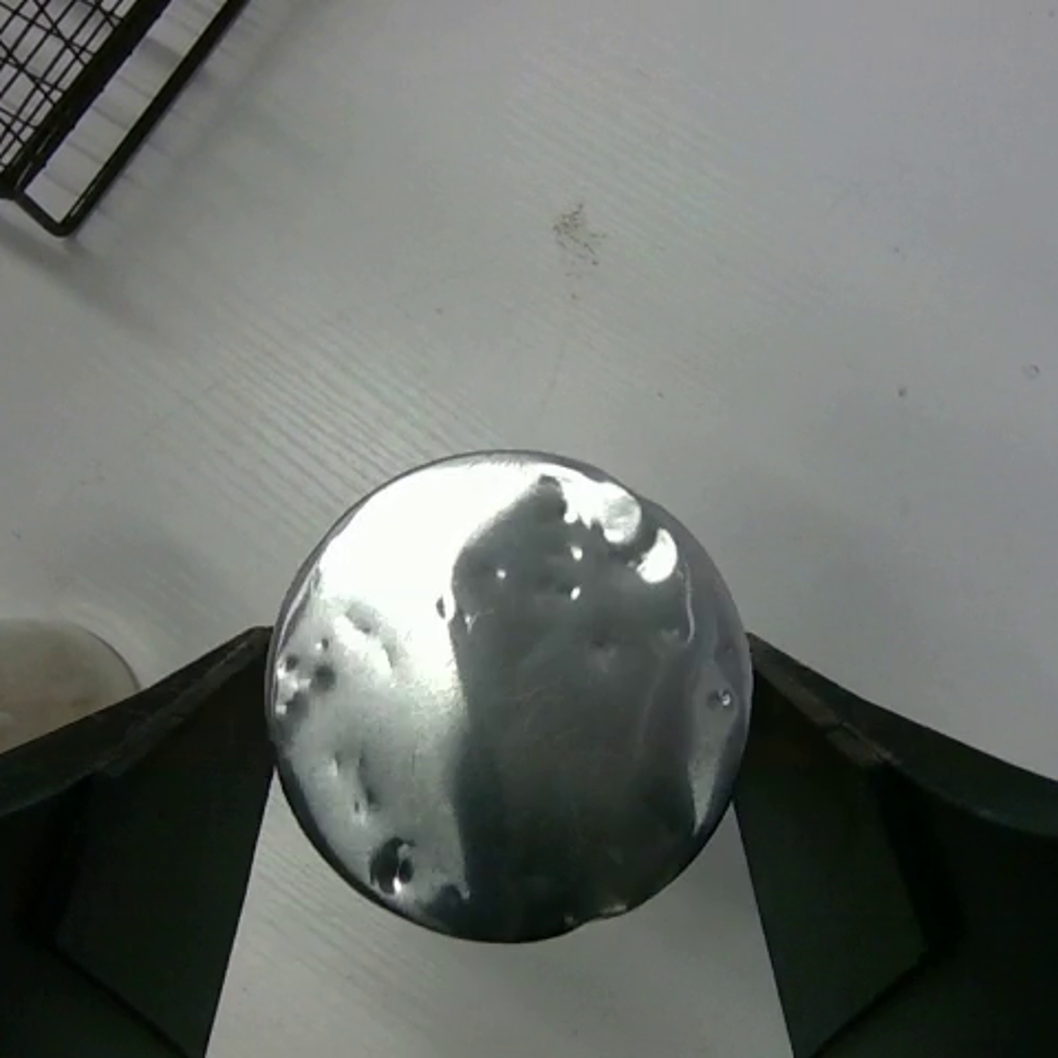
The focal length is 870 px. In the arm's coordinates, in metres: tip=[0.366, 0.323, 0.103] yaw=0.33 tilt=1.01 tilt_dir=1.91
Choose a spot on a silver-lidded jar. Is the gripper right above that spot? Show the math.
Silver-lidded jar: pixel (510, 677)
Where the gripper would land: (495, 647)
Error right in the image ~ 0.004 m
Error up in the image ~ -0.004 m
Image right, in the arm's axes = (cos(yaw), sin(yaw)) = (cos(0.33), sin(0.33)) = (0.946, 0.324)
Image up, in the arm's axes = (-sin(yaw), cos(yaw)) = (-0.324, 0.946)
Move = error right * image right + error up * image up = 0.004 * (0.946, 0.324) + (-0.004) * (-0.324, 0.946) = (0.005, -0.002) m
Target = tip + move = (0.366, 0.323) + (0.005, -0.002) = (0.371, 0.321) m
Distance to move = sqrt(0.005**2 + (-0.002)**2) = 0.005 m
Lined up (within 0.02 m)? 0.005 < 0.02, so yes
